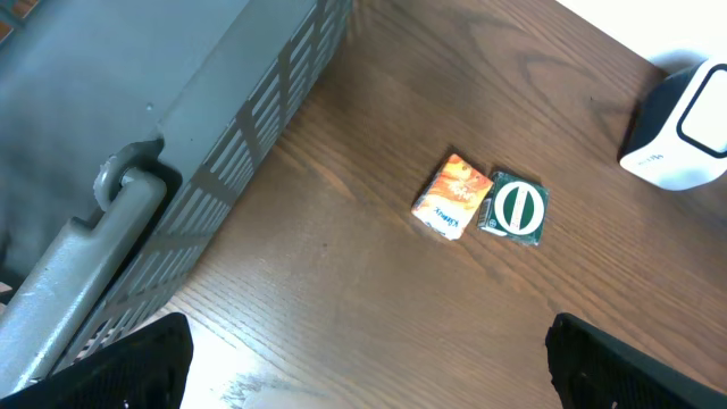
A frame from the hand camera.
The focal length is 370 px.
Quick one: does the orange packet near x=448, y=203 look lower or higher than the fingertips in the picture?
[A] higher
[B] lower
A
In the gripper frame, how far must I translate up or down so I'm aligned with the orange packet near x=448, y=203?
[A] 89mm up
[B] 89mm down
B
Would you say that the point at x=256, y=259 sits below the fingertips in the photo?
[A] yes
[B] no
B
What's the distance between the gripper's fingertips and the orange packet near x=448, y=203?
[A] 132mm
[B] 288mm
B
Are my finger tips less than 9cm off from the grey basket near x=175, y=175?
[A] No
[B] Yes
A
